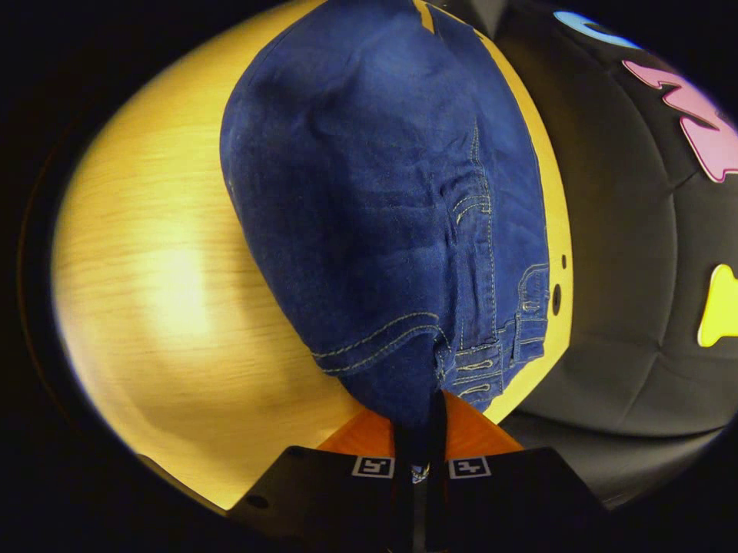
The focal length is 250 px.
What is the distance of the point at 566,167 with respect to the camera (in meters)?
0.348

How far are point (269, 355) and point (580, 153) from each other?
23.98 inches

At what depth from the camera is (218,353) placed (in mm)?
88

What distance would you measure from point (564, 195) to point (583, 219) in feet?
0.236

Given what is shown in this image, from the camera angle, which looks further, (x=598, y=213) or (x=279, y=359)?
(x=598, y=213)

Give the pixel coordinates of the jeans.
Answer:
(376, 199)

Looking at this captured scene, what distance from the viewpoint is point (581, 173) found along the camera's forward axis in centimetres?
32.0

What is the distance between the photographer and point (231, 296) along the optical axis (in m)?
0.093

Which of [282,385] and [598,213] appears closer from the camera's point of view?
[282,385]

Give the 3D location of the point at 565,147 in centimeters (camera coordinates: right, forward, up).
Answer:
(39.9, 33.2, 33.0)

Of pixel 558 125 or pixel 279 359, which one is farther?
pixel 558 125

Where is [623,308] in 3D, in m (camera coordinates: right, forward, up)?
(0.487, 0.283, -0.069)

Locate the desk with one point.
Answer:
[152,292]

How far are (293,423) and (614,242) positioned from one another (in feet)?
1.827

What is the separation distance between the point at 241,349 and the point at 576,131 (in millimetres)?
646

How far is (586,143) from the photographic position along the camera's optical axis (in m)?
0.279

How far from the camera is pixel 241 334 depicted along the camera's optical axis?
94 millimetres

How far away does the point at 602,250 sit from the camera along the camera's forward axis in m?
0.317

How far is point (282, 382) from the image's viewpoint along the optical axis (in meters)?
0.102
